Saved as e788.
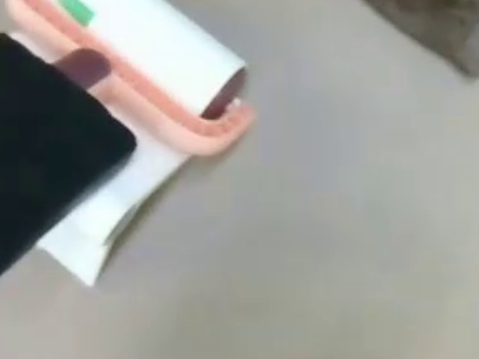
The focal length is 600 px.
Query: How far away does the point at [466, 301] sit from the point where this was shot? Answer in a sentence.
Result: It's 12.8 inches away.
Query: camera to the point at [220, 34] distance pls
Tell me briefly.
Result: Close to 13.0 inches.
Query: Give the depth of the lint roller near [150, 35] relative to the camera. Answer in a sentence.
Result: It's 10.8 inches away.
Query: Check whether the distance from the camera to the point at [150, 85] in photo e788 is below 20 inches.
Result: yep
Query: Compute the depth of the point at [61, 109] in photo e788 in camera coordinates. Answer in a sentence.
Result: That's 9.0 inches.
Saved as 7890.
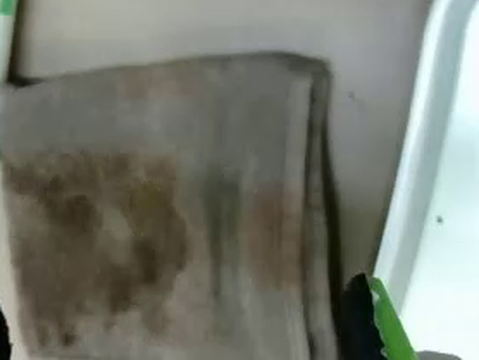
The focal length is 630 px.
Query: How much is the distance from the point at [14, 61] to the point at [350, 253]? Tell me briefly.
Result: About 7.7 inches.
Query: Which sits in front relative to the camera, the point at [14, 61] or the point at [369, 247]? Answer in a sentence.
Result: It's the point at [369, 247].
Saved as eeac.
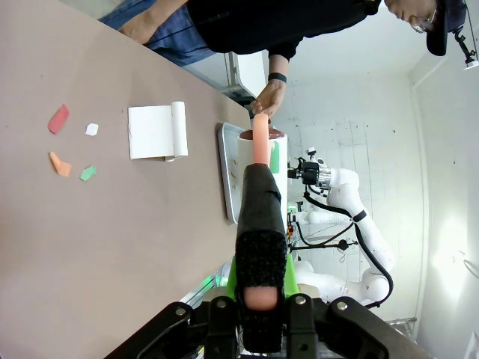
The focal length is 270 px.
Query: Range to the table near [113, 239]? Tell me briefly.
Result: Somewhere near 16.8 inches.
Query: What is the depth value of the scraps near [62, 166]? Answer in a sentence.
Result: The camera is 13.1 inches from the scraps near [62, 166].
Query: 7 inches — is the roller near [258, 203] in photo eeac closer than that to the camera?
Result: yep
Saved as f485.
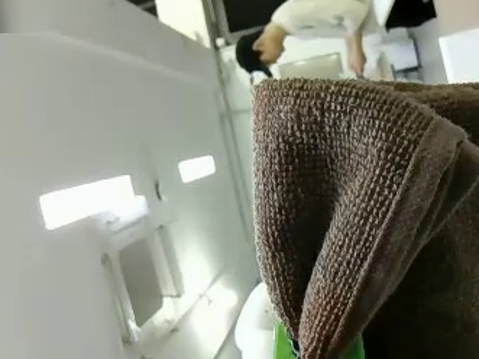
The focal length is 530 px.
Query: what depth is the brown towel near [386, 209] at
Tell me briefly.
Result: Estimated at 4.3 inches.
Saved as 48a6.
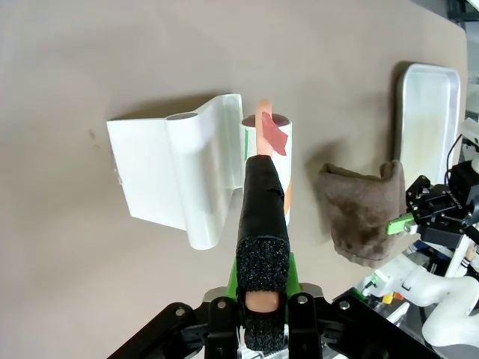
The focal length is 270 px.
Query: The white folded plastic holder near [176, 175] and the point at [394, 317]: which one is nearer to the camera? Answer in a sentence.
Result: Pretty sure it's the white folded plastic holder near [176, 175].
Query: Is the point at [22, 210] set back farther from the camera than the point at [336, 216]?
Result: nope
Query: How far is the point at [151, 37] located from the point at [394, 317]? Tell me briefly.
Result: Roughly 51.5 inches in a straight line.
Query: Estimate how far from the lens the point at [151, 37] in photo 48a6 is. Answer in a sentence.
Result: It's roughly 8.3 inches from the lens.
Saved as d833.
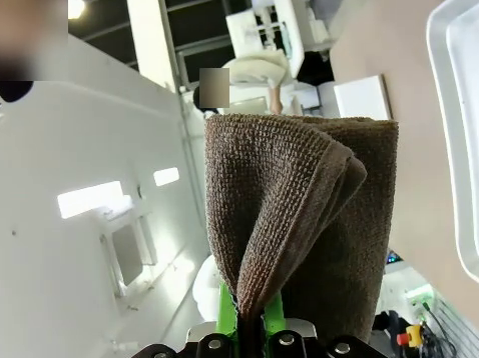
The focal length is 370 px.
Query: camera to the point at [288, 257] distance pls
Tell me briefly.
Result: 4.5 inches from the camera.
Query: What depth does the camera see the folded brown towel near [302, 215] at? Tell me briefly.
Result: Maybe 4.5 inches.
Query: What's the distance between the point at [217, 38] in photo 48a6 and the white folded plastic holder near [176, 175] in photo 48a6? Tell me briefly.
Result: 6.0 inches
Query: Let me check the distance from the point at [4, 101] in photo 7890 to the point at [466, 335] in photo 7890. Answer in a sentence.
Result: They're about 9.5 inches apart.
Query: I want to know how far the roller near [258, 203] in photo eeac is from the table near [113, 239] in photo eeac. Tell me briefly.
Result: Looks like 15.6 inches.
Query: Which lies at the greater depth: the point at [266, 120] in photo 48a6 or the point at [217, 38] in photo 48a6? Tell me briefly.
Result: Probably the point at [217, 38] in photo 48a6.
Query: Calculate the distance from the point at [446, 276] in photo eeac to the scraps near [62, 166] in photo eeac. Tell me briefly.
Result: approx 145.6 inches
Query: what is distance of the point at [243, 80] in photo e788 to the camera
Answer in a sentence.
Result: The depth is 12.5 inches.
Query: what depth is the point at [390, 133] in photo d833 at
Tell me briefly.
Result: About 5.6 inches.
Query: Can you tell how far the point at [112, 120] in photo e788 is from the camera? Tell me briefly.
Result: Looks like 9.4 inches.
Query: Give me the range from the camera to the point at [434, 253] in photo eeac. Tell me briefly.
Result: 115.6 inches from the camera.
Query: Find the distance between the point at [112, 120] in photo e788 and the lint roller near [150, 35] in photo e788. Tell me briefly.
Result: About 2.2 inches.
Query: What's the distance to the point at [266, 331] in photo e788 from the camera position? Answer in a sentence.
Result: It's roughly 13.0 inches from the lens.
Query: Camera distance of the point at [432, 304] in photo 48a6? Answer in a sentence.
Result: It's about 25.7 inches away.
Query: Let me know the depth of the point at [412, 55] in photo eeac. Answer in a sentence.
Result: The depth is 101.2 inches.
